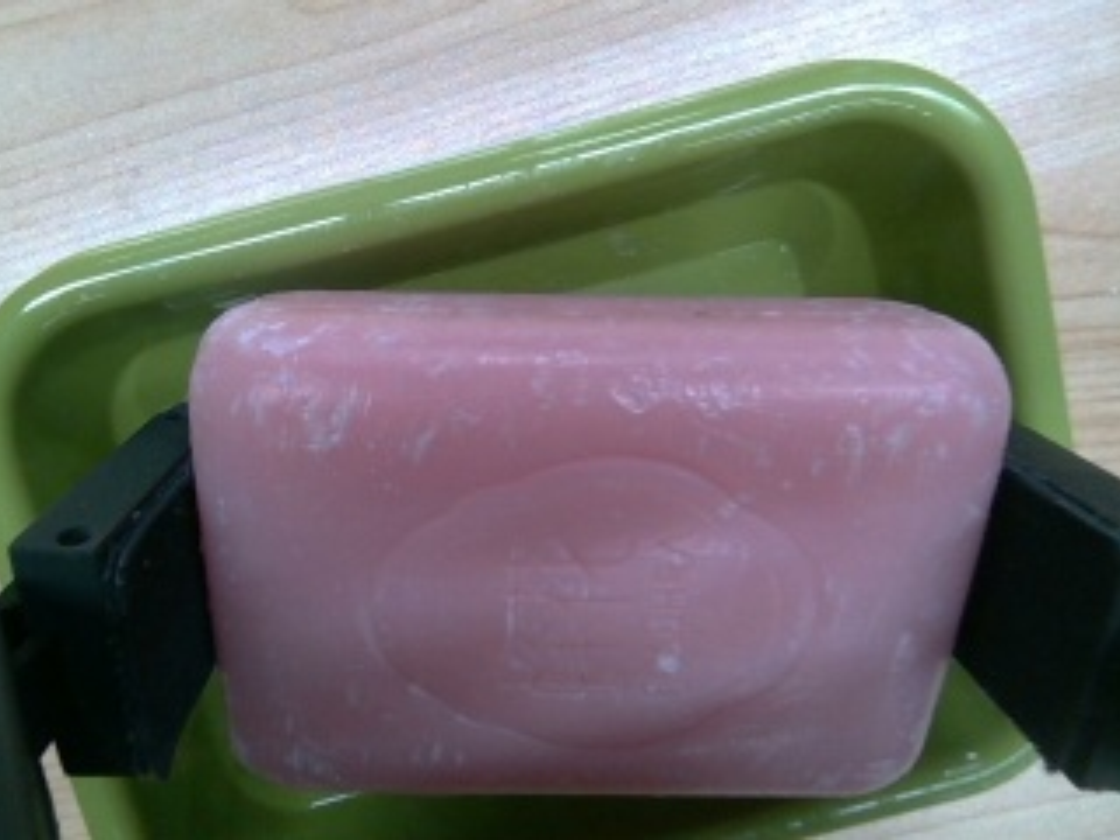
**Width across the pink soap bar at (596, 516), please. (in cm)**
5cm

